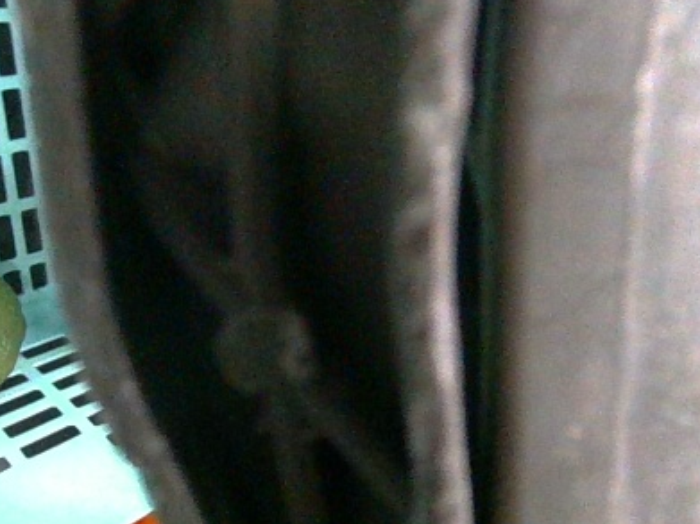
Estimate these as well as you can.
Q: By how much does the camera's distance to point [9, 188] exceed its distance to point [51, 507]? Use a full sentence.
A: Along the optical axis, point [9, 188] lies beyond point [51, 507] by 0.065 metres.
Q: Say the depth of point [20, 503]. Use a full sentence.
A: The camera sees point [20, 503] at a depth of 0.234 metres.
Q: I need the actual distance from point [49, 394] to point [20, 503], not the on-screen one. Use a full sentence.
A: The straight-line distance between point [49, 394] and point [20, 503] is 0.056 metres.
